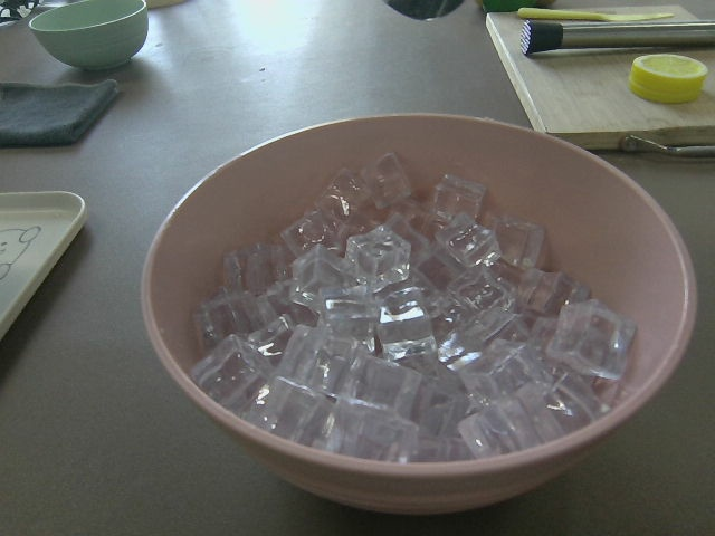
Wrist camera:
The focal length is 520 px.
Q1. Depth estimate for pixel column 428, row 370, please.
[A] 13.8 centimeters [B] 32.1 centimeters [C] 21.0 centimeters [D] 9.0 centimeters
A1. C

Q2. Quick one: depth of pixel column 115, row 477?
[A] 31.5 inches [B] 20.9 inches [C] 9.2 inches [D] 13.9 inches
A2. C

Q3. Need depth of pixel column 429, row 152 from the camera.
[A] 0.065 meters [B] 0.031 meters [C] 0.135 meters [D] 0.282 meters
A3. D

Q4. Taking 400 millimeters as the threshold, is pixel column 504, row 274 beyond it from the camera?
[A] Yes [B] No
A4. B

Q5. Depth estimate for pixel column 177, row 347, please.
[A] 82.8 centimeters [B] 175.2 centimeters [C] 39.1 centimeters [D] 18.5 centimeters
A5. D

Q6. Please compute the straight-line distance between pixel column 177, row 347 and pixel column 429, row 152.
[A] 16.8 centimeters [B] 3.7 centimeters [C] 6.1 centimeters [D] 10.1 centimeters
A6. A

